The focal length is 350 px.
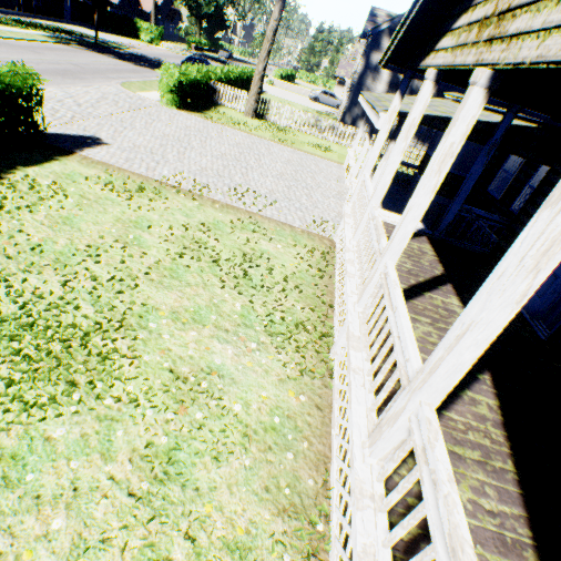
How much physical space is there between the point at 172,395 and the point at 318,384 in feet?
7.45

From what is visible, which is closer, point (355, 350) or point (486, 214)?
point (355, 350)

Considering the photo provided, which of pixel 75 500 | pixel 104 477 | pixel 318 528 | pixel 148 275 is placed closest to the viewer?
pixel 75 500

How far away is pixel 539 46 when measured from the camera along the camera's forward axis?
9.54 ft

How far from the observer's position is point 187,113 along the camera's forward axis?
18786mm

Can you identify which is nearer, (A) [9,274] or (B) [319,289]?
(A) [9,274]

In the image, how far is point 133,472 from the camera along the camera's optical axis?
12.4ft

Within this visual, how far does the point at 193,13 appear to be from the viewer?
63.1 m

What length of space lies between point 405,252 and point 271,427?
556 centimetres

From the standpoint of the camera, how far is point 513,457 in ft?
14.0

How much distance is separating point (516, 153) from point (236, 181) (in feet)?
26.4

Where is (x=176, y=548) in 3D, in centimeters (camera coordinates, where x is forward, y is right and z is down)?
(337, -99, 254)

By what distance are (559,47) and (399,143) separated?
4066mm

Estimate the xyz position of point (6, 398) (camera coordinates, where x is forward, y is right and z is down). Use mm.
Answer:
(3954, -3168, 1357)

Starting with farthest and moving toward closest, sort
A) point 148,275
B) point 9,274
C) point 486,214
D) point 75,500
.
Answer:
point 486,214, point 148,275, point 9,274, point 75,500

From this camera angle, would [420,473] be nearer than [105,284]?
Yes

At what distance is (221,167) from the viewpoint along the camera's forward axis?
12.9 meters

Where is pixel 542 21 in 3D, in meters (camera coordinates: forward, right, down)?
(2.98, 2.14, -2.12)

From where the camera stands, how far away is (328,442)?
483 cm

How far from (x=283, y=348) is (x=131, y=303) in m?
2.65

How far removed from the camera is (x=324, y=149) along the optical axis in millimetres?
21095

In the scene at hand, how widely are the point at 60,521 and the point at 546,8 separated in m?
6.13

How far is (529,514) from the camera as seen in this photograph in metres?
3.70
